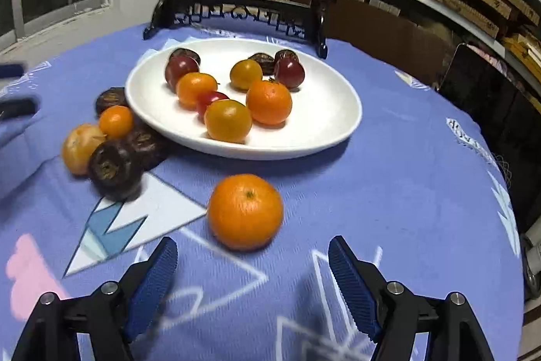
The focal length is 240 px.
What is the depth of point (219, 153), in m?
0.167
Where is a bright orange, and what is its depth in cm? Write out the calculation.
Pixel: (244, 209)
Endpoints: (213, 192), (276, 233)
Apparent size = √((276 − 213)² + (233 − 192)²) = 75 px
Actual size ≈ 4.2 cm
Depth = focal length × actual size ÷ apparent size = 240 × 4.2 ÷ 75 = 13.4 cm
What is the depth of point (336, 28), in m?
0.944
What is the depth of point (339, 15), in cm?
89.9
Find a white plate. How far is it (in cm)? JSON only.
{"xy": [326, 112], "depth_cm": 25.1}
